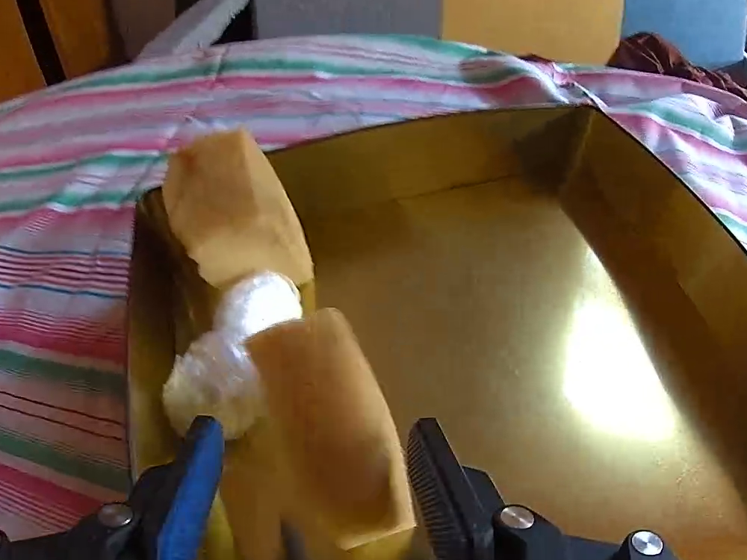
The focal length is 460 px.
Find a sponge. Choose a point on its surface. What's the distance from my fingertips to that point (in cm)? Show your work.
Where the fingertips would meet: at (312, 424), depth ≈ 13.1 cm
Sponge: at (231, 216), depth ≈ 17.1 cm
Forward = object depth - fingertip depth = 17.1 - 13.1 = 4.0 cm
Right of the fingertips ≈ -3.1 cm
Down from the fingertips ≈ -6.8 cm
Total distance = sqrt(forward^2 + right^2 + down^2) = sqrt(4.0^2 + (-3.1)^2 + (-6.8)^2) = 8.5 cm
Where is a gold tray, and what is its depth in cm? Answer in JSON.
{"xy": [534, 290], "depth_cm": 21.5}
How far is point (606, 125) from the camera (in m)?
0.22
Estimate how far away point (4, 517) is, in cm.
16.5
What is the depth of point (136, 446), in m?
0.13
